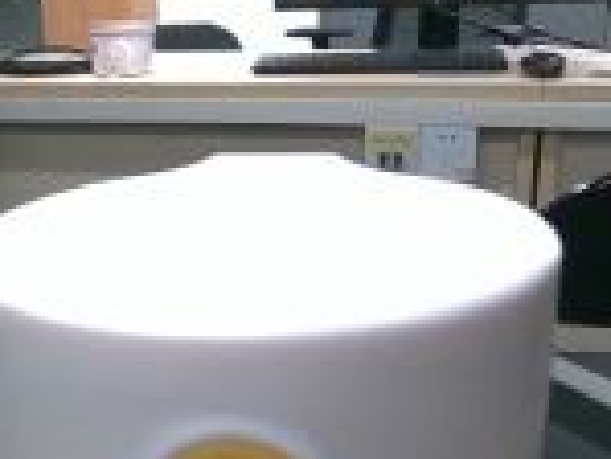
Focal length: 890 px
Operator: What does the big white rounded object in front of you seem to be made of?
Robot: Smooth white plastic
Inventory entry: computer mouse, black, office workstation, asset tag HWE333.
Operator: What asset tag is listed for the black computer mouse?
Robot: The mouse's asset tag is HWE333.
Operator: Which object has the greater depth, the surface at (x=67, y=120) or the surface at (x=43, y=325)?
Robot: surface at (x=67, y=120)
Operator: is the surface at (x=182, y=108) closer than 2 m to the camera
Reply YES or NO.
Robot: YES
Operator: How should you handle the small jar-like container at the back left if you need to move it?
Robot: Grip it gently around its sides and keep it upright in case there is something inside.
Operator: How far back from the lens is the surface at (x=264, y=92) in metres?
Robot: 1.51
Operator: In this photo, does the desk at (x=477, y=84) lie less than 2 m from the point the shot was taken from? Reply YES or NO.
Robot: YES
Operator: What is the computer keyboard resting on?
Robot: The desk
